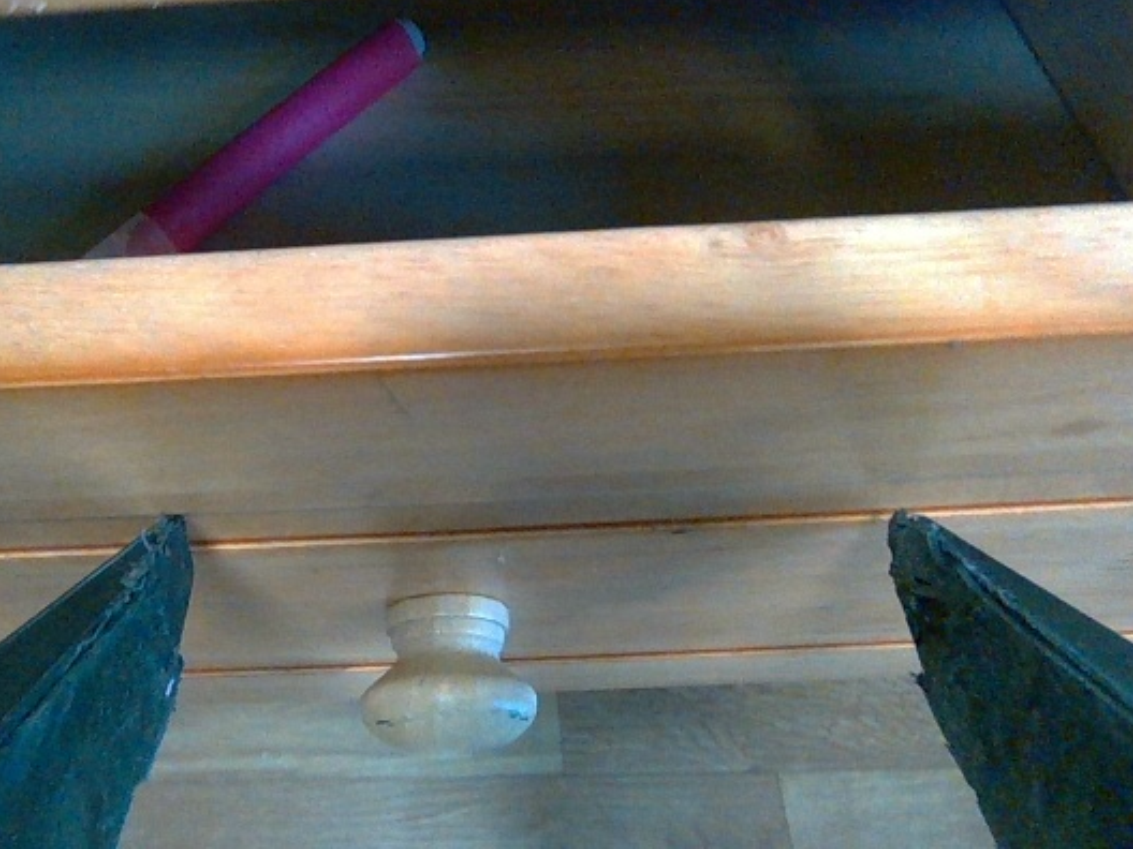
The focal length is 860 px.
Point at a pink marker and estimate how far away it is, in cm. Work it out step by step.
Position in the image: (277, 138)
Edges: (243, 130), (280, 178)
Size in pixels = √((280 - 243)² + (178 - 130)²) = 61 px
Physical size ≈ 1.5 cm
Depth = focal length × physical size / size in pixels = 860 × 1.5 / 61 = 21.1 cm
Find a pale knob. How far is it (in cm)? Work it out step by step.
Position in the image: (449, 672)
Edges: (449, 592), (449, 751)
Size in pixels = 751 - 592 = 159 px
Physical size ≈ 2.0 cm
Depth = focal length × physical size / size in pixels = 860 × 2.0 / 159 = 10.8 cm
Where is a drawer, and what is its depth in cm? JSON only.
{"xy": [460, 303], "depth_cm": 7.0}
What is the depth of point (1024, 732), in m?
0.078
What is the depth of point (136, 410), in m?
0.078
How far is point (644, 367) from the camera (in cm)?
7.1
